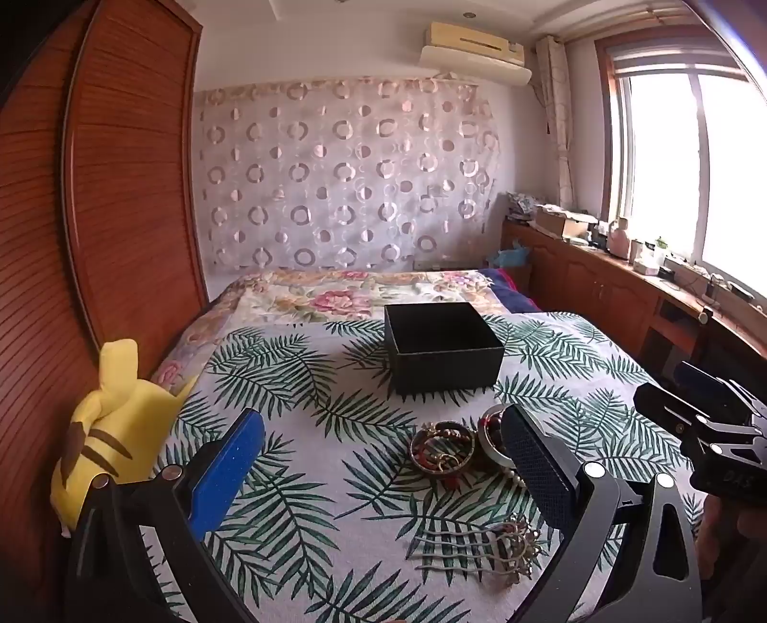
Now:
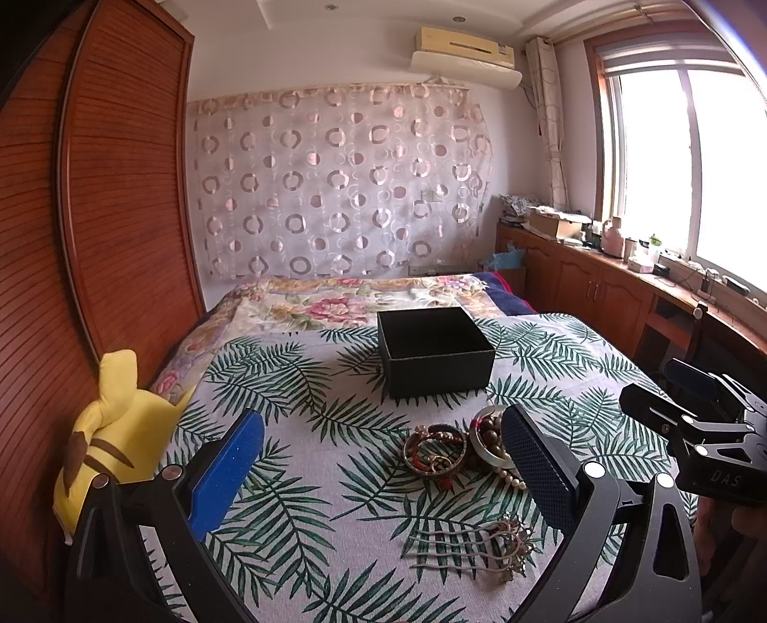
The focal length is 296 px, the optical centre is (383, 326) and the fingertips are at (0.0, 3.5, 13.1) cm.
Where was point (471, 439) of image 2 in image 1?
[479, 438]
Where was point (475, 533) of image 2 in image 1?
[481, 534]
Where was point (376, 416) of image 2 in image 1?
[382, 411]
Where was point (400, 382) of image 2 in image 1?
[407, 377]
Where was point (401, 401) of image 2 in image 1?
[407, 397]
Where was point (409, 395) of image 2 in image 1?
[416, 391]
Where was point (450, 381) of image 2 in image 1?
[458, 378]
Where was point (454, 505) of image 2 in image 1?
[461, 505]
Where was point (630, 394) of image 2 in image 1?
[644, 393]
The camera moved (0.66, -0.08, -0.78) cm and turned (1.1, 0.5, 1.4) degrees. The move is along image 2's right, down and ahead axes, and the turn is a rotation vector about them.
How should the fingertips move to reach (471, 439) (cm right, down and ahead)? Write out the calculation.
In image 1: (479, 438)
Lens distortion: too large to triangulate
Depth by eye ≈ 24.6 cm
Right of the camera ≈ 8.0 cm
Down from the camera ≈ 10.3 cm
Offset = (right, down, depth) - fingertips = (8.0, 10.3, 24.6) - (0.0, 3.5, 13.1) = (8.0, 6.8, 11.5) cm
Would the fingertips close on that exact spot? no
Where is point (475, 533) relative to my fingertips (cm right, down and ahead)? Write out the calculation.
In image 1: (481, 534)
Lens distortion: too large to triangulate
Depth by eye ≈ 18.7 cm
Right of the camera ≈ 7.4 cm
Down from the camera ≈ 16.7 cm
Offset = (right, down, depth) - fingertips = (7.4, 16.7, 18.7) - (0.0, 3.5, 13.1) = (7.4, 13.2, 5.6) cm
Would the fingertips close on that exact spot? no
